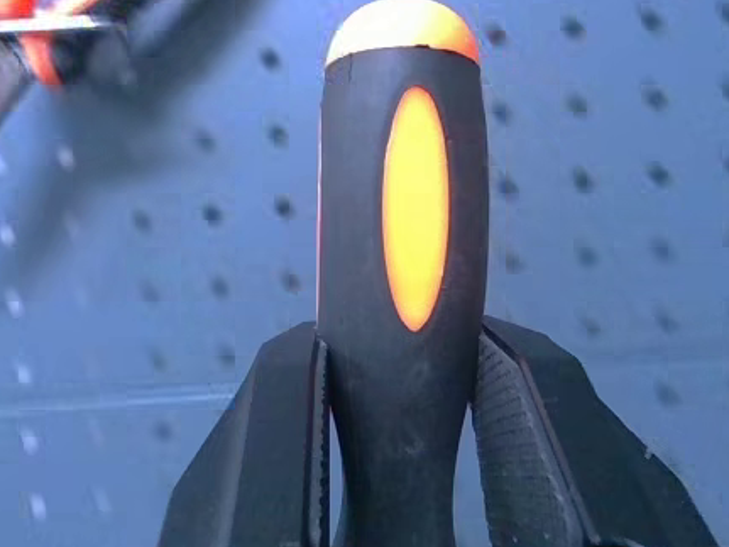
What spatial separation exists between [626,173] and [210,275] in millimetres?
135

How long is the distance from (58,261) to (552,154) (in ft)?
0.53

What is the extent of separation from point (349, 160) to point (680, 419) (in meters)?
0.17

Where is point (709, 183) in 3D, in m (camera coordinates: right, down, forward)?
(0.108, -0.028, 0.212)

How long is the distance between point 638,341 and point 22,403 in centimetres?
19.9

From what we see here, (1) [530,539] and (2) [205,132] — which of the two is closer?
(1) [530,539]

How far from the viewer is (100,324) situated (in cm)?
21.1

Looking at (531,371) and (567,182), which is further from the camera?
(567,182)

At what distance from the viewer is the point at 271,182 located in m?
0.21

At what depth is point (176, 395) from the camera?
210 mm

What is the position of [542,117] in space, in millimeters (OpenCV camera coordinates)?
(56, -49, 211)

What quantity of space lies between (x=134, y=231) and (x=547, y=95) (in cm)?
13.7

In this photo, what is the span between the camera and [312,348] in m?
0.09

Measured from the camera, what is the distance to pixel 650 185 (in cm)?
21.2

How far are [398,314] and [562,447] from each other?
0.089 feet

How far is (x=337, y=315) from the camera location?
88 millimetres

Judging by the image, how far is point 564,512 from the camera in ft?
0.21

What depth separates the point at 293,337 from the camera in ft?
0.29

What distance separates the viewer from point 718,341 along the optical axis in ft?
0.69

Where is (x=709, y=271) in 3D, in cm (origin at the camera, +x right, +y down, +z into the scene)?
(10.8, 0.0, 21.1)
